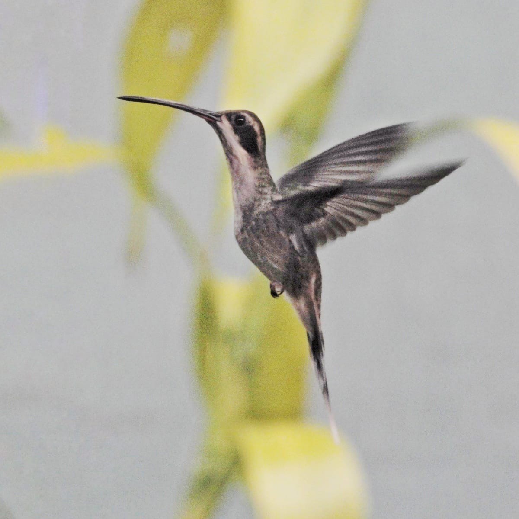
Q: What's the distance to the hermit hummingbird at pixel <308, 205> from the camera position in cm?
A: 36.5
